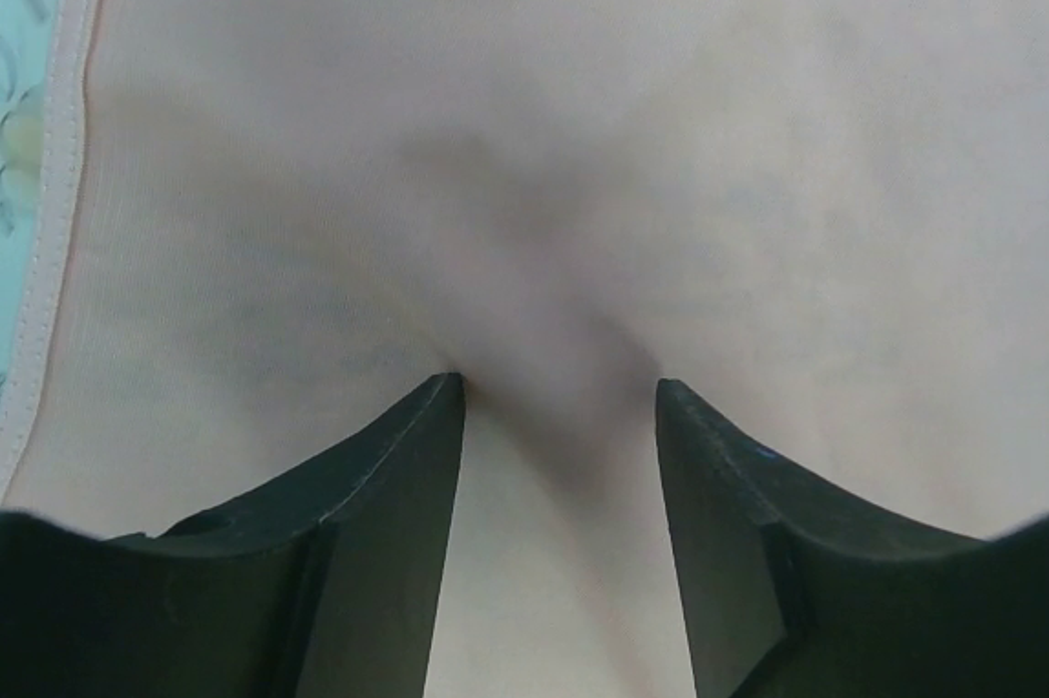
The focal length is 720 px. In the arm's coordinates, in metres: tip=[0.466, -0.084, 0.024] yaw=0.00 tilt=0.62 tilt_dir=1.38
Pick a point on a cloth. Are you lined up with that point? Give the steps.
Cloth: pixel (790, 137)
Where the gripper would land if it went straight down: (554, 387)
Error right in the picture: about 0.046 m
Error up in the picture: about 0.052 m
Picture right, in the arm's axes = (cos(yaw), sin(yaw)) = (cos(0.00), sin(0.00)) = (1.000, 0.000)
Picture up, in the arm's axes = (-sin(yaw), cos(yaw)) = (0.000, 1.000)
Move = error right * picture right + error up * picture up = 0.046 * (1.000, 0.000) + 0.052 * (0.000, 1.000) = (0.046, 0.052) m
Goal = tip + move = (0.466, -0.084) + (0.046, 0.052) = (0.512, -0.032) m
Length of the move = sqrt(0.046^2 + 0.052^2) = 0.069 m
Lined up (within 0.02 m)? 0.069 >= 0.02, so no
